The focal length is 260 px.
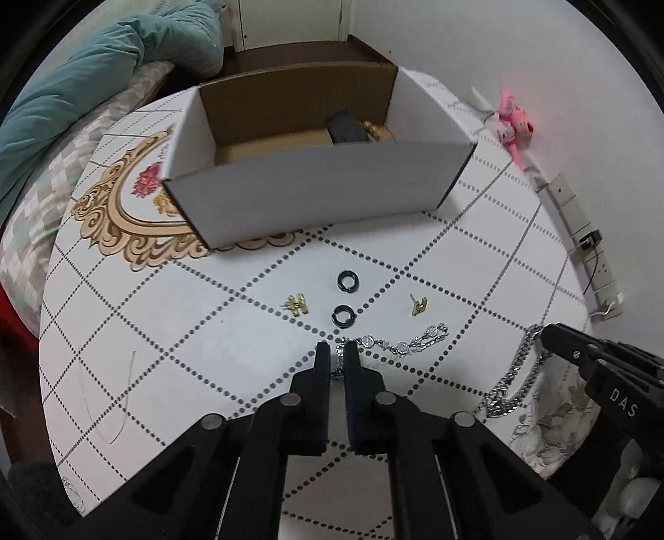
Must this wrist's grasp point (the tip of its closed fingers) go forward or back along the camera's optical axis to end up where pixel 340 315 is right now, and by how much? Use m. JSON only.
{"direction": "forward", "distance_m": 0.022}

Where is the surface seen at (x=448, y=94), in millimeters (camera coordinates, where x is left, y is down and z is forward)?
(-177, -291, 285)

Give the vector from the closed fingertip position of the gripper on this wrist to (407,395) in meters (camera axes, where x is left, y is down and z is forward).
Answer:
(-0.043, 0.032, 0.007)

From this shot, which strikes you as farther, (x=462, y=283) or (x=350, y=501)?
(x=462, y=283)

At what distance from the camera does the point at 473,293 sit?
16.4 centimetres

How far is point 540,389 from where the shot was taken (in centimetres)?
13.8

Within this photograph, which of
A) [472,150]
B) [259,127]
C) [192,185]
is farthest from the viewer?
[259,127]

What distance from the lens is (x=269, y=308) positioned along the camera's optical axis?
5.96 inches

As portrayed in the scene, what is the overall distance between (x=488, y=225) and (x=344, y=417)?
18.9cm

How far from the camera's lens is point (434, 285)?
0.164 metres

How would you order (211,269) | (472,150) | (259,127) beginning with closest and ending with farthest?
(472,150) → (211,269) → (259,127)

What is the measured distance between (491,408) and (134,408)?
0.804 feet

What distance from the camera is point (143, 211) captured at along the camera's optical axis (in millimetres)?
173

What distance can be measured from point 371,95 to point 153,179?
0.734ft

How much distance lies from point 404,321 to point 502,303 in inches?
3.33

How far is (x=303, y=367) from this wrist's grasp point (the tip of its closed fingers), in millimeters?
25

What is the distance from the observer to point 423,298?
159 mm

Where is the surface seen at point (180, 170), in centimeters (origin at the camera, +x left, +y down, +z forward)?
(8.7, -6.3, 11.4)

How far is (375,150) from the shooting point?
0.385ft

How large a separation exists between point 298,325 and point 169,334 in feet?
0.288

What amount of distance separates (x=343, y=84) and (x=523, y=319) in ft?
0.813

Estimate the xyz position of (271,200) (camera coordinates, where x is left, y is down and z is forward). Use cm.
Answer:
(3.6, -4.6, 13.6)

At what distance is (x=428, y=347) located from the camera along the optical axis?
0.488 ft

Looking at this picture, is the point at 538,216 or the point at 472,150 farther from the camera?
the point at 538,216

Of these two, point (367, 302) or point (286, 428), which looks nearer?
point (286, 428)

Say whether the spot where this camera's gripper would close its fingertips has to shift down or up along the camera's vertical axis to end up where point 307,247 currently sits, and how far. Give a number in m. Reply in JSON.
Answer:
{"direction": "up", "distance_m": 0.058}

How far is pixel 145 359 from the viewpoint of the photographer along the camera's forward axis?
13.1cm
